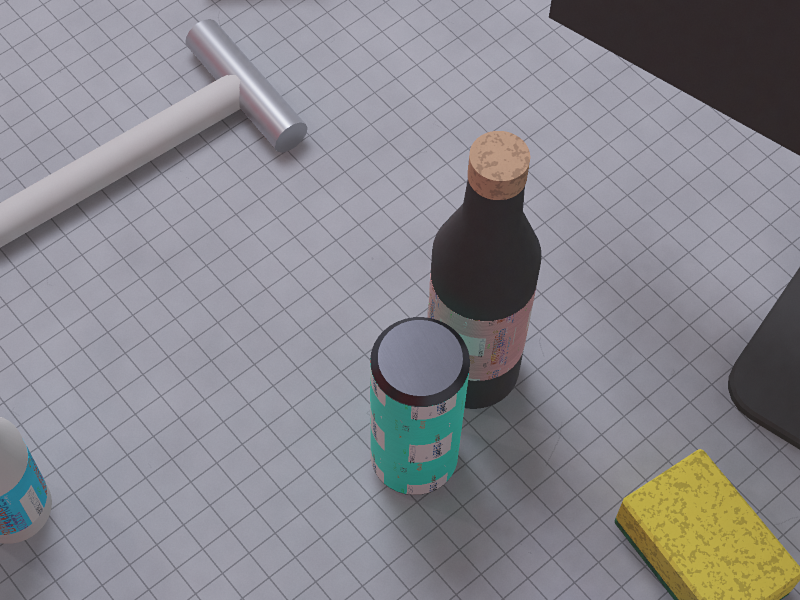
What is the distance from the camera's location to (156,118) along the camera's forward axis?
0.977m

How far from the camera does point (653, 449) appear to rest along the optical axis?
89.3cm

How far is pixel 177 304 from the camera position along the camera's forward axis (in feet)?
3.074

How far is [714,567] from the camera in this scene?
2.691ft

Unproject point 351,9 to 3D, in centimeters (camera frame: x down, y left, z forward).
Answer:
(-21.0, 3.5, 105.7)

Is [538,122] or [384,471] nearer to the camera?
[384,471]

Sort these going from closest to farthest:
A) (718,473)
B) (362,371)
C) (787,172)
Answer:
(718,473) < (362,371) < (787,172)

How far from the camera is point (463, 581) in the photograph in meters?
0.851

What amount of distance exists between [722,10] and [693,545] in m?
0.297

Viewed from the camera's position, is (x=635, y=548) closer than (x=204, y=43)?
Yes

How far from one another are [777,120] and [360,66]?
33.2 centimetres

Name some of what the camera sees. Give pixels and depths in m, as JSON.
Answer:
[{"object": "can", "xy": [417, 404], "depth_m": 0.762}, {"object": "hammer", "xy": [163, 132], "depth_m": 0.974}]

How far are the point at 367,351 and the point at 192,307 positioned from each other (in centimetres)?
11.7

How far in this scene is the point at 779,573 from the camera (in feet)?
2.688

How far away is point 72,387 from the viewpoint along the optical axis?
907 millimetres

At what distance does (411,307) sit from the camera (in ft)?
3.080

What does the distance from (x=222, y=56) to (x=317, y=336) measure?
21.6 centimetres

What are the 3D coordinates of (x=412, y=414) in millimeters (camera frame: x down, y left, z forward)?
(60, -7, 772)
